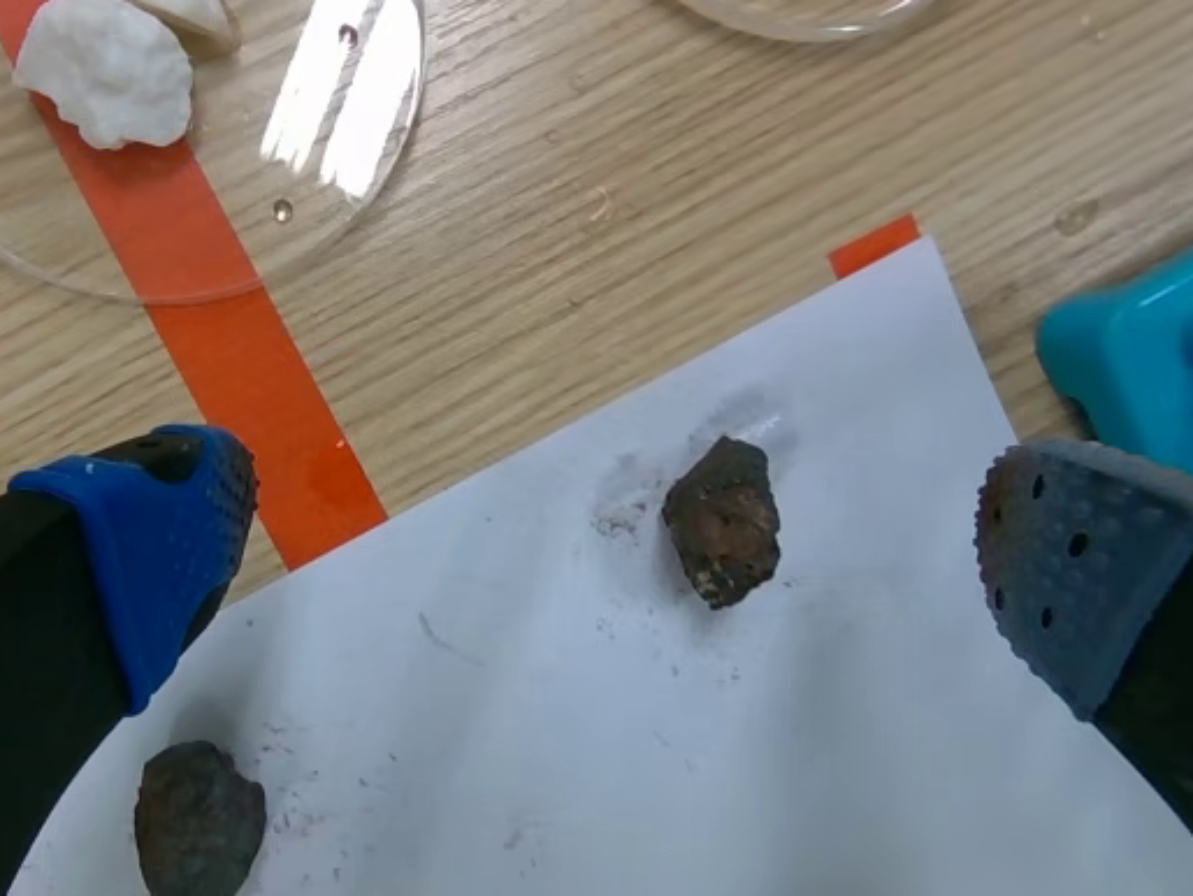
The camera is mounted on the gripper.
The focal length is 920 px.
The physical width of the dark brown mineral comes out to 19 mm.
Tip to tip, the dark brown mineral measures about 27 mm.
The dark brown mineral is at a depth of 155 mm.
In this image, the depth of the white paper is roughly 171 mm.
